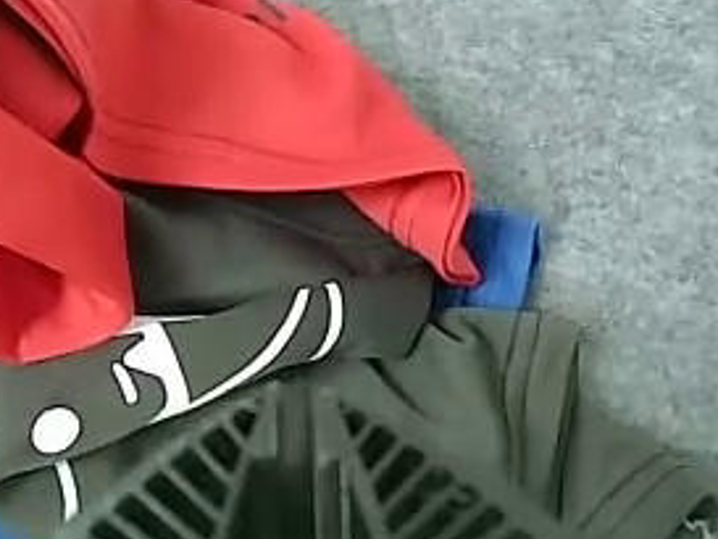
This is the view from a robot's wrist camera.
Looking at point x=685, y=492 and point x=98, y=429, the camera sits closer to point x=98, y=429.
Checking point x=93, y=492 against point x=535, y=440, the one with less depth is point x=93, y=492.
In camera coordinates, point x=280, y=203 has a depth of 0.309 meters.
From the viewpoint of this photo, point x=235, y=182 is 0.291 meters away.
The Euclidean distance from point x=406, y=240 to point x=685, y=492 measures 0.101 meters.
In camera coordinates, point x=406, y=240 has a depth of 0.321 meters.
